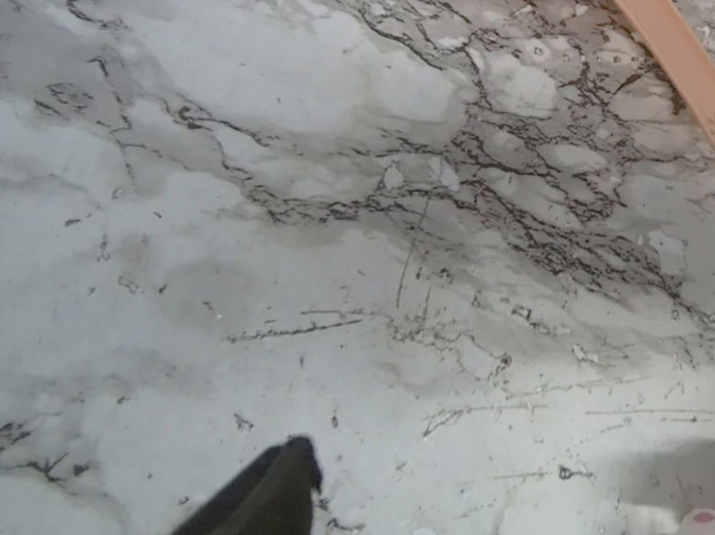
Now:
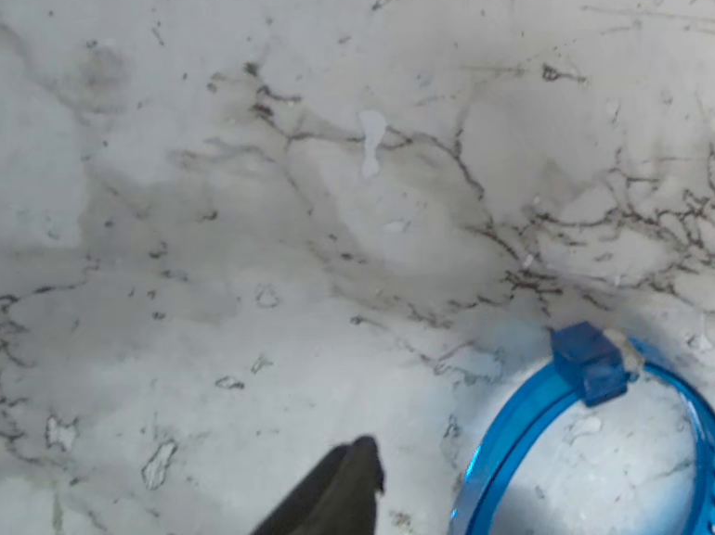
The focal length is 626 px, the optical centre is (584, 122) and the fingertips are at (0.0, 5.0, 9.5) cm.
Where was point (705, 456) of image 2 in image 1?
out of view
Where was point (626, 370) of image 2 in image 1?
out of view
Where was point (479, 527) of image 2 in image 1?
out of view
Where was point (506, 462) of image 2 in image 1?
out of view
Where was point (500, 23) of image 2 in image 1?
[524, 435]
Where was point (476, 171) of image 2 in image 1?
out of view
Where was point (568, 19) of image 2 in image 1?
[576, 423]
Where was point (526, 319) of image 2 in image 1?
out of view
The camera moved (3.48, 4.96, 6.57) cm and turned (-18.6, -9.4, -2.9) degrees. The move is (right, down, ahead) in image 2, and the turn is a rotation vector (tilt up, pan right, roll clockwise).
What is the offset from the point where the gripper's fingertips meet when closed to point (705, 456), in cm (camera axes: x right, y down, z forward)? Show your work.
Same point in image 1: out of view, so can't triangulate
Depth by eye ≈ 15.4 cm
Right of the camera ≈ 3.0 cm
Down from the camera ≈ 7.7 cm
Offset = (right, down, depth) − fingertips = (3.0, 7.7, 15.4) − (0.0, 5.0, 9.5) = (3.0, 2.7, 5.9) cm
Between the fingers? no
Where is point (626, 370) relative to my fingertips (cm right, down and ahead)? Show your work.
Same point in image 1: out of view, so can't triangulate
Depth by eye ≈ 14.1 cm
Right of the camera ≈ 0.9 cm
Down from the camera ≈ 5.2 cm
Offset = (right, down, depth) − fingertips = (0.9, 5.2, 14.1) − (0.0, 5.0, 9.5) = (0.9, 0.2, 4.6) cm
Between the fingers? no
